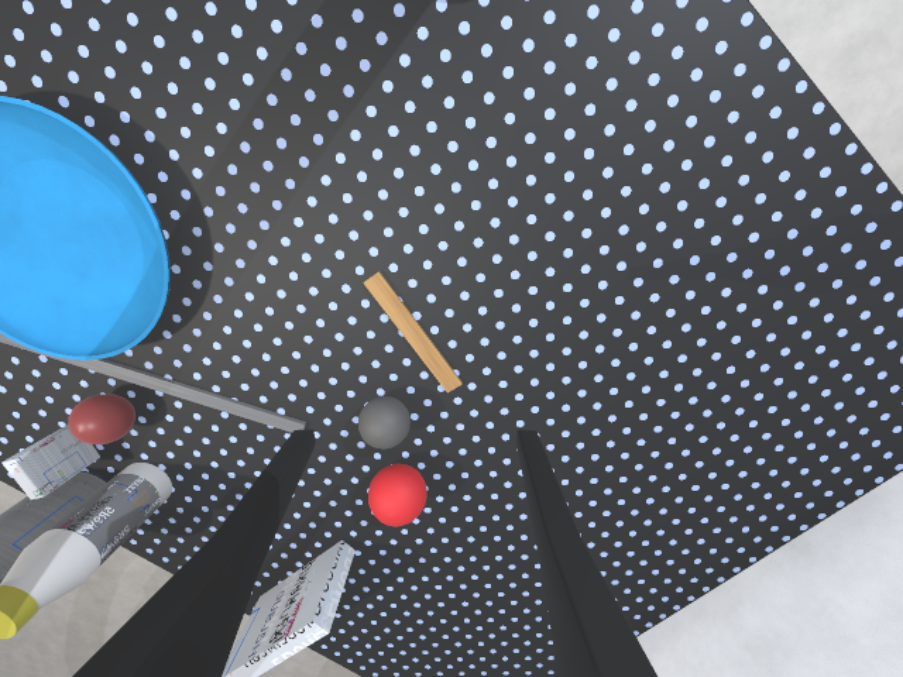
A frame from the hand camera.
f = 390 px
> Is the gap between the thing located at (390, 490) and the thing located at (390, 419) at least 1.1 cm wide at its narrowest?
yes
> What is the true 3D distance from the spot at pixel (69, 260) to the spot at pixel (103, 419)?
12.1 cm
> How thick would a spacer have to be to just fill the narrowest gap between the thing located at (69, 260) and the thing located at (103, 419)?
3.3 cm
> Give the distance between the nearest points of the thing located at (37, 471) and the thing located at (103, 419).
3.0 cm
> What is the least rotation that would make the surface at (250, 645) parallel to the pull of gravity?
0°
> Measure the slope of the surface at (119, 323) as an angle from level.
26°
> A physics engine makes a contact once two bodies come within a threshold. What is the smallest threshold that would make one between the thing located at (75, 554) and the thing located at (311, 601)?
13.9 cm
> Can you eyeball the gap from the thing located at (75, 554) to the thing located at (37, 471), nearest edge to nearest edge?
2.2 cm
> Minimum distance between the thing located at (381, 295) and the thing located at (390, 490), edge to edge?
7.1 cm
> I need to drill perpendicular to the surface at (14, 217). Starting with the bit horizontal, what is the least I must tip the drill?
90°
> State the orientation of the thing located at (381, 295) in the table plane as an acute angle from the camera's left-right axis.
55°
